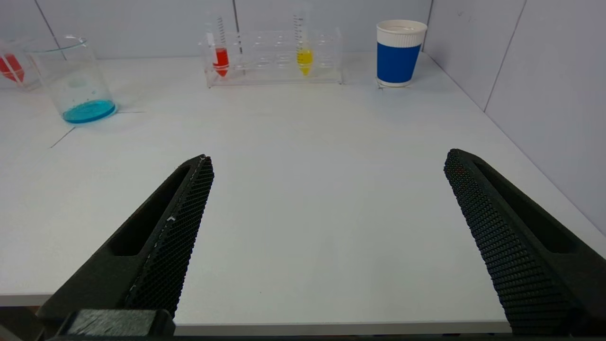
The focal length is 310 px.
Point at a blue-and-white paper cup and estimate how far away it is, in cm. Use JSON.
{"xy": [400, 33], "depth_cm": 44.8}
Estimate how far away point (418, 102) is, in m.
0.467
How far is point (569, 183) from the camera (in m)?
0.298
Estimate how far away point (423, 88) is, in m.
0.508
